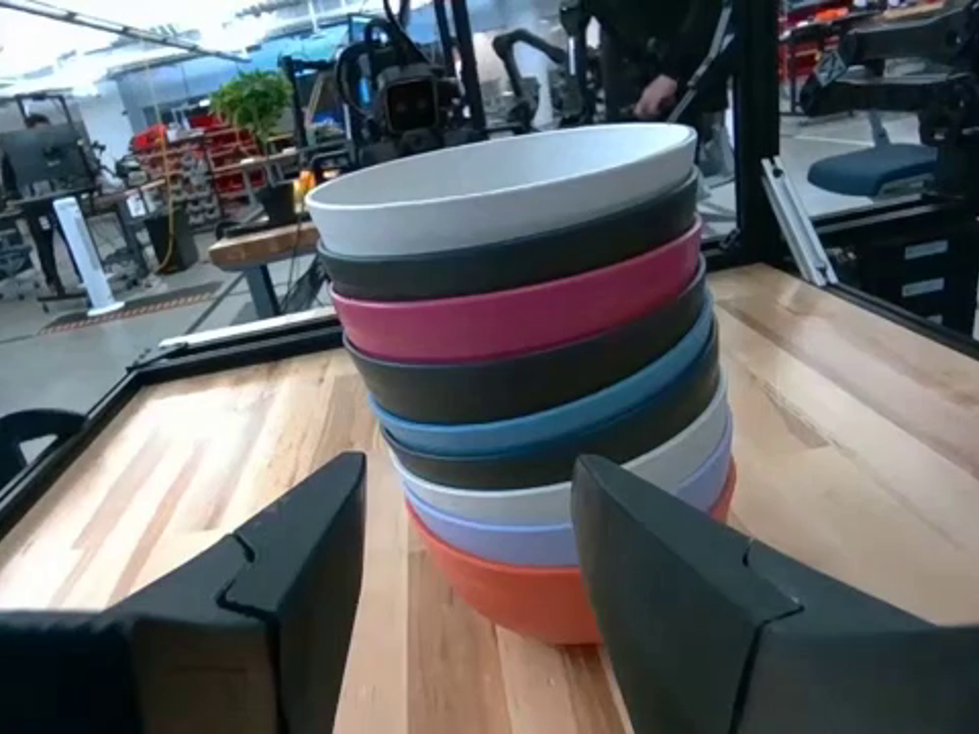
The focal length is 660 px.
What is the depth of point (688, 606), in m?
0.07
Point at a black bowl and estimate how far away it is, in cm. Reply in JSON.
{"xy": [527, 261], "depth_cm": 20.2}
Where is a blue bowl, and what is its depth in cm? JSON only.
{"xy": [468, 439], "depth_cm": 23.9}
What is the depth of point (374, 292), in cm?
22.4
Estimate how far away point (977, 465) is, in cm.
36.0
